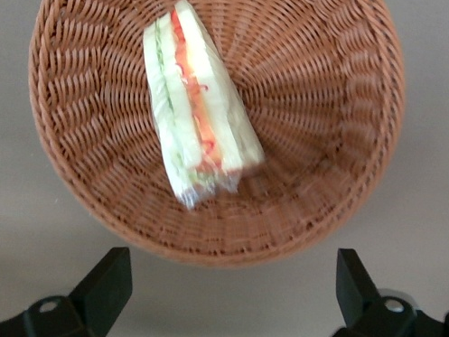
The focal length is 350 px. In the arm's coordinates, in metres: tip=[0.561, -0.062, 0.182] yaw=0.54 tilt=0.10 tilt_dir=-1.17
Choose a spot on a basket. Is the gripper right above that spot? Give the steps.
Basket: at (293, 14)
Spot straight below the gripper: (251, 145)
Gap right in the image ≈ 0.037 m
Gap up in the image ≈ 0.119 m
Image right, in the arm's axes = (cos(yaw), sin(yaw)) = (cos(0.54), sin(0.54)) = (0.858, 0.514)
Image up, in the arm's axes = (-sin(yaw), cos(yaw)) = (-0.514, 0.858)
Move = gap right × image right + gap up × image up = 0.037 × (0.858, 0.514) + 0.119 × (-0.514, 0.858) = (-0.029, 0.121) m
Goal = tip + move = (0.561, -0.062) + (-0.029, 0.121) = (0.532, 0.059) m
Length of the move = √((-0.029)² + 0.121²) = 0.124 m
Lined up (within 0.02 m)? 0.124 ≥ 0.02, so no
